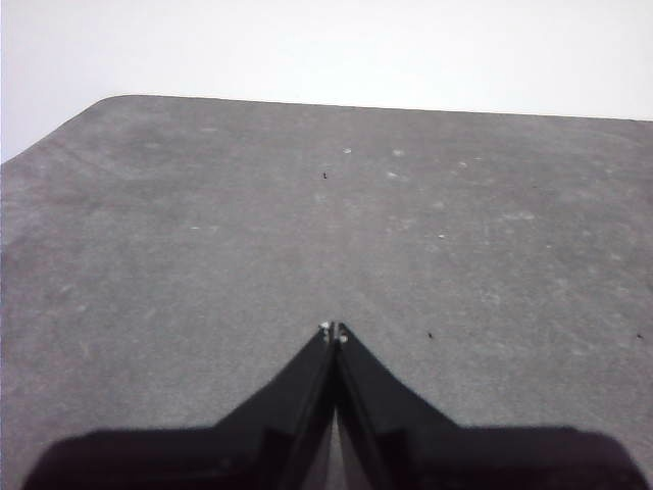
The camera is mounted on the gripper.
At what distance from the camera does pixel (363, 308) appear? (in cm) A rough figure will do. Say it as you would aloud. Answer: Thirty-three centimetres
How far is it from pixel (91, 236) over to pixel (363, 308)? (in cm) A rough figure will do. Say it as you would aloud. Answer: Twenty-four centimetres
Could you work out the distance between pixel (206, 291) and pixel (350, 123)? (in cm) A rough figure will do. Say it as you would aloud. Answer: Forty-two centimetres
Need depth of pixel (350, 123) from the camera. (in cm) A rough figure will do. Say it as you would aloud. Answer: Sixty-seven centimetres
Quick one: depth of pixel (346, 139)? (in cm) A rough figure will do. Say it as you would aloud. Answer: Sixty-two centimetres
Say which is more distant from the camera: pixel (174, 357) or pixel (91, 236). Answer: Pixel (91, 236)
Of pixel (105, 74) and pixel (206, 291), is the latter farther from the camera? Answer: Nope
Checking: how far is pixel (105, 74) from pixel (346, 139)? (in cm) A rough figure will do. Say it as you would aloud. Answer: Thirty-nine centimetres
